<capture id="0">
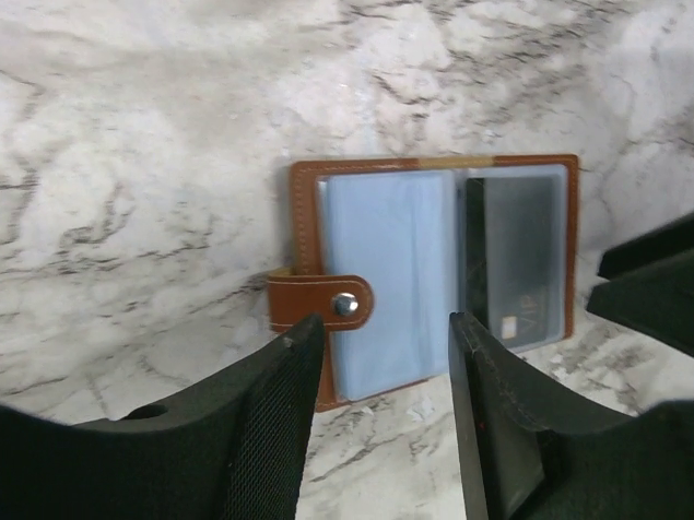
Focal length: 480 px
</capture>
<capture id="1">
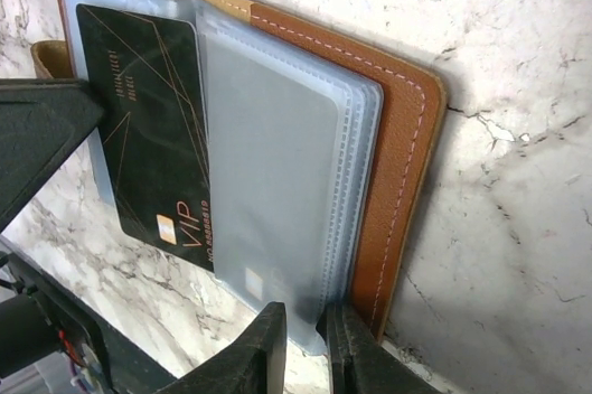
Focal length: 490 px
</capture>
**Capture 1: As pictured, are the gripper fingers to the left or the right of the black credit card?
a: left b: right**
b

